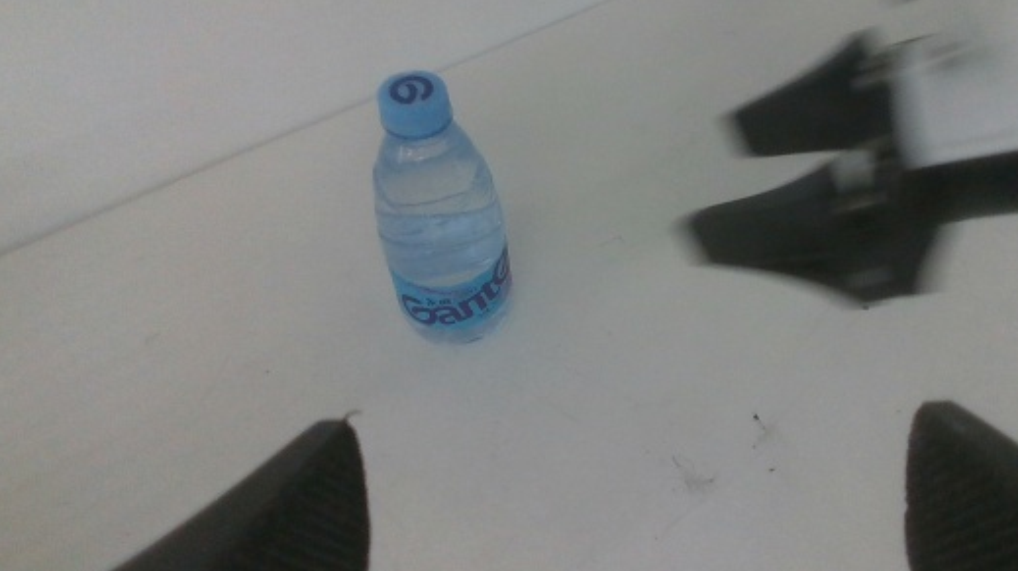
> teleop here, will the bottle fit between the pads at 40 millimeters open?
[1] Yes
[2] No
2
